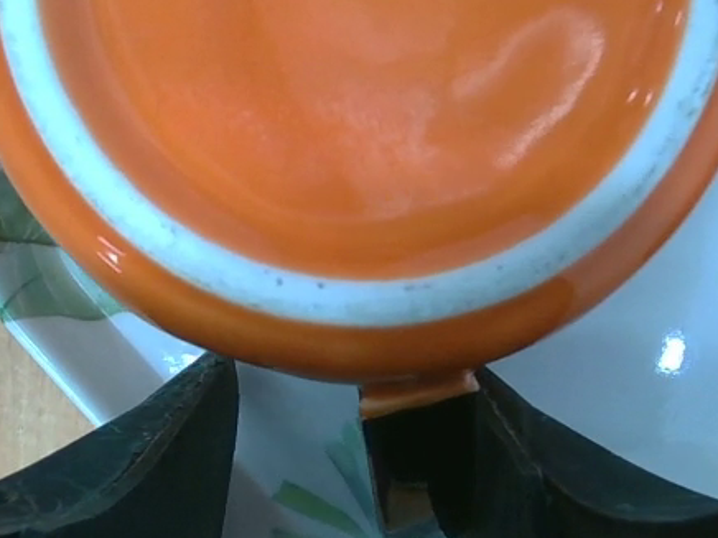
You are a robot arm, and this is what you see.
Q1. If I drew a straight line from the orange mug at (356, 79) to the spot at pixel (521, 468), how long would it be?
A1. approximately 5.0 cm

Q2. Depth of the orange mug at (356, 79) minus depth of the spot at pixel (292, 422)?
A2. approximately -8.2 cm

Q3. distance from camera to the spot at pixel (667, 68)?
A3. approximately 7.0 cm

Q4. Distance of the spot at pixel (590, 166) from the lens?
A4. approximately 7.0 cm

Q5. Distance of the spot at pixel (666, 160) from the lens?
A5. approximately 6.9 cm

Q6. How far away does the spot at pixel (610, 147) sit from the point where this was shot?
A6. approximately 7.0 cm

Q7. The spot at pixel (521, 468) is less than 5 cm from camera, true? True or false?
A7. false

